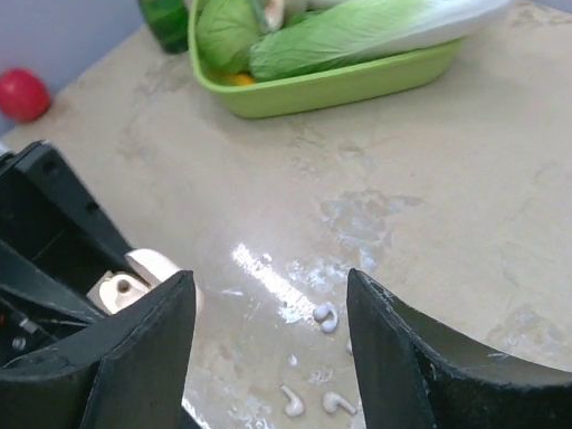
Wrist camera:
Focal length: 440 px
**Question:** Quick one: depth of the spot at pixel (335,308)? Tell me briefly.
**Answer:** Roughly 45.6 centimetres from the viewpoint.

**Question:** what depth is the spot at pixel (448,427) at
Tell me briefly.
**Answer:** Roughly 6.3 centimetres.

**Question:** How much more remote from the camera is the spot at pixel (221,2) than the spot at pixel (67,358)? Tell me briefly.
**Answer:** The spot at pixel (221,2) is farther by 49.5 centimetres.

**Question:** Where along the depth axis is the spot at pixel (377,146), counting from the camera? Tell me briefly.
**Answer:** I'd say 54.9 centimetres.

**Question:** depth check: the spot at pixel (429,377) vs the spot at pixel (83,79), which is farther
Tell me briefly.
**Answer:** That's the spot at pixel (83,79).

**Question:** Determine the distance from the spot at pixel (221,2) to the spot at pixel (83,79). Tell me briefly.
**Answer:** Looks like 29.4 centimetres.

